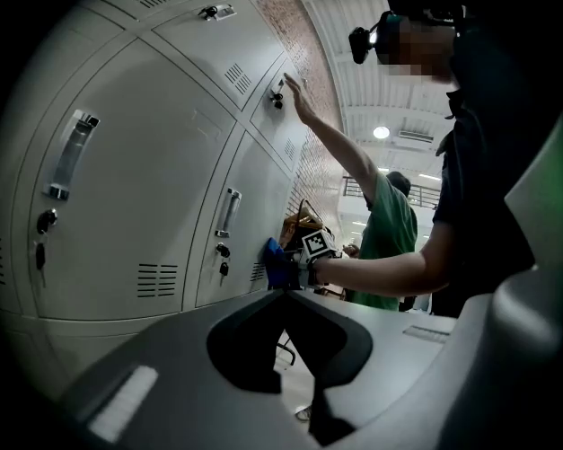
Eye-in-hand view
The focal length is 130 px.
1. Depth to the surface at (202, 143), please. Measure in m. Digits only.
0.202
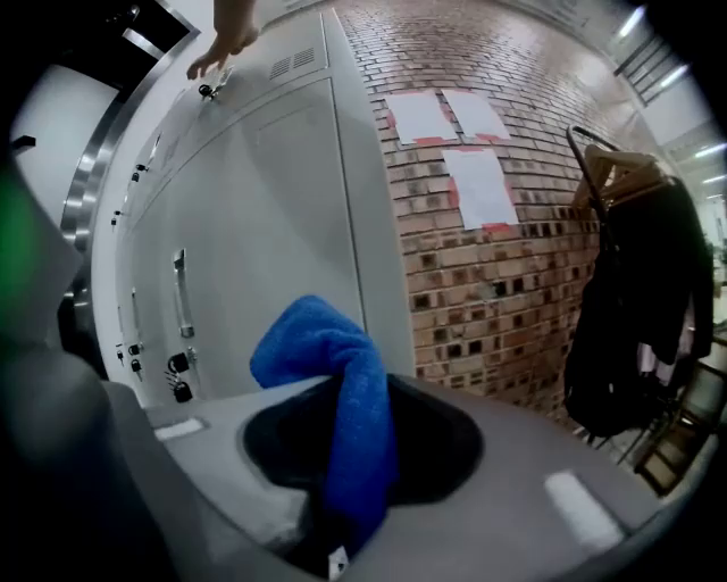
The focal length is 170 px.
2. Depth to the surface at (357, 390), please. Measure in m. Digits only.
0.086
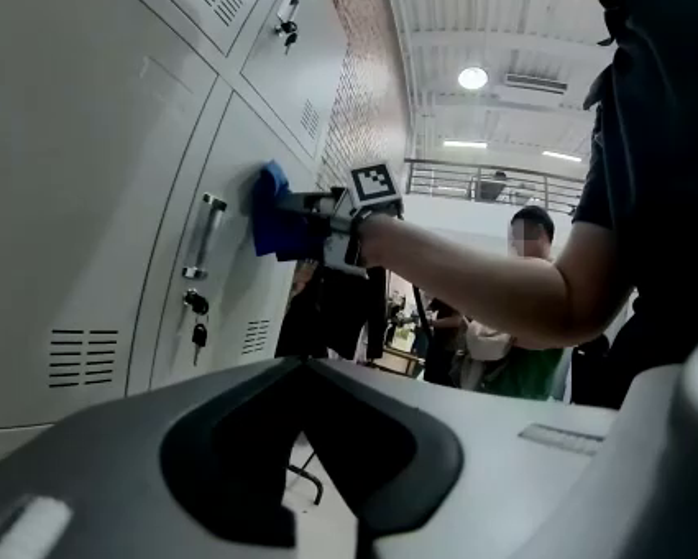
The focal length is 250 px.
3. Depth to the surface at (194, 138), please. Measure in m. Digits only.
0.213
